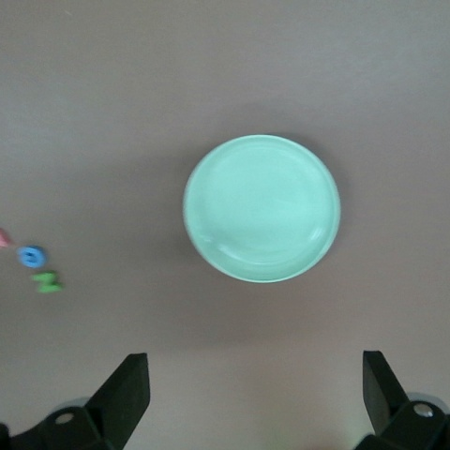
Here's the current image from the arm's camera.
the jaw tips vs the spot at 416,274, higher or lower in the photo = lower
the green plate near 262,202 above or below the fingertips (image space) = above
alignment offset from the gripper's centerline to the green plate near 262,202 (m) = 0.010 to the left, then 0.055 up
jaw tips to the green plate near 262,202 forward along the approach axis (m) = 0.330
